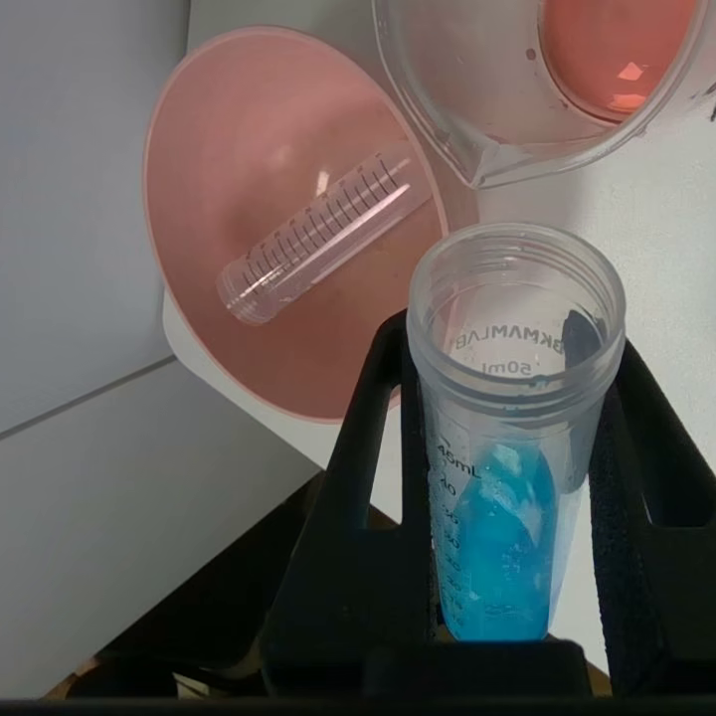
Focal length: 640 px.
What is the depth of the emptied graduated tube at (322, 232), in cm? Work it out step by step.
Actual span: about 2.7 cm
Edge pixels: (304, 208), (344, 261)
Span in pixels = sqrt((344 - 304)^2 + (261 - 208)^2) = 66 px
Distance = focal length * actual span / span in pixels = 640 * 2.7 / 66 = 26.2 cm
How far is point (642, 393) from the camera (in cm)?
10.1
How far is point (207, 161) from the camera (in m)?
0.278
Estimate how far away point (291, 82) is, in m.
0.250
